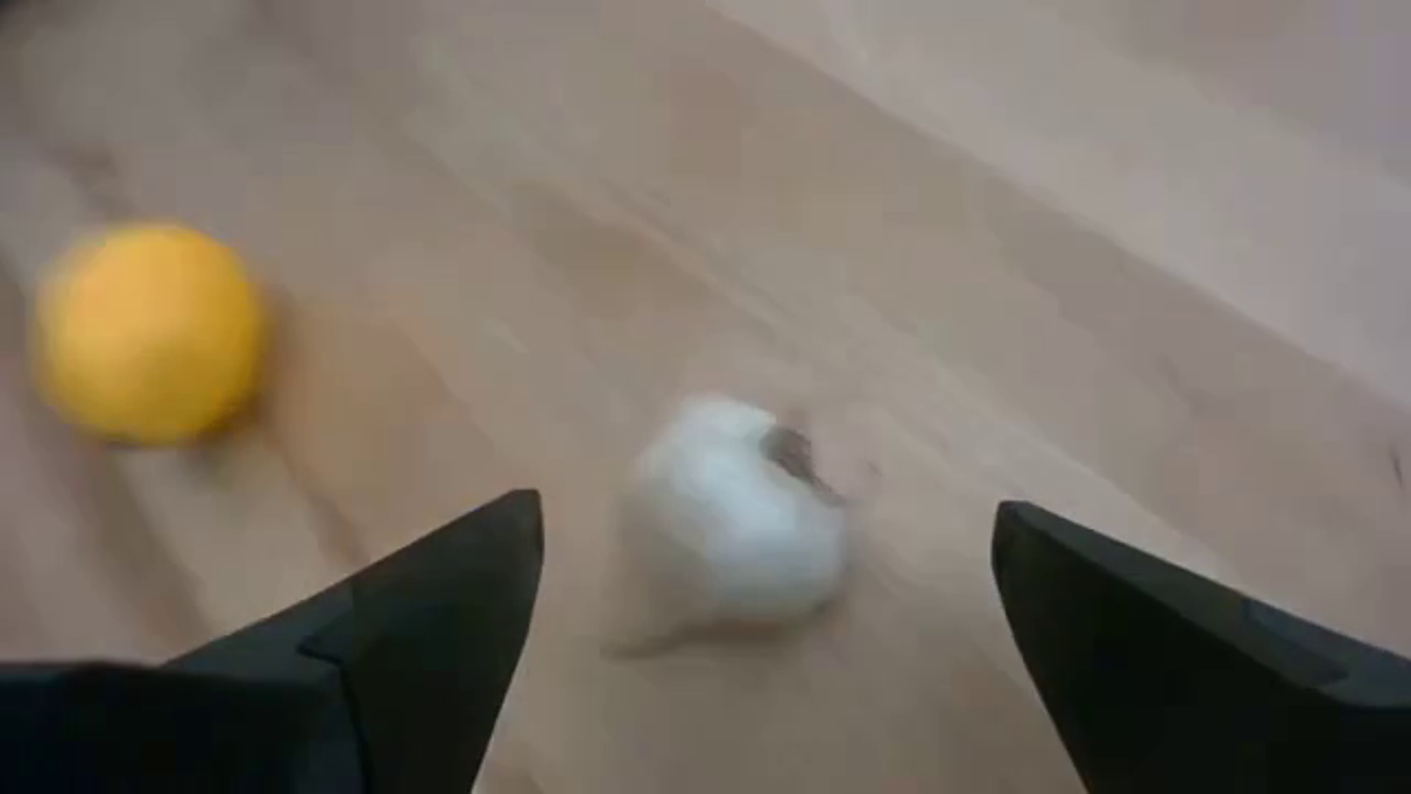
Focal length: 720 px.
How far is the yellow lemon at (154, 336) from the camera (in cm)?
20.3
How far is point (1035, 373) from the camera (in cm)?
16.4
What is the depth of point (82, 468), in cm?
23.7
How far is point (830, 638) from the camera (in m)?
0.158
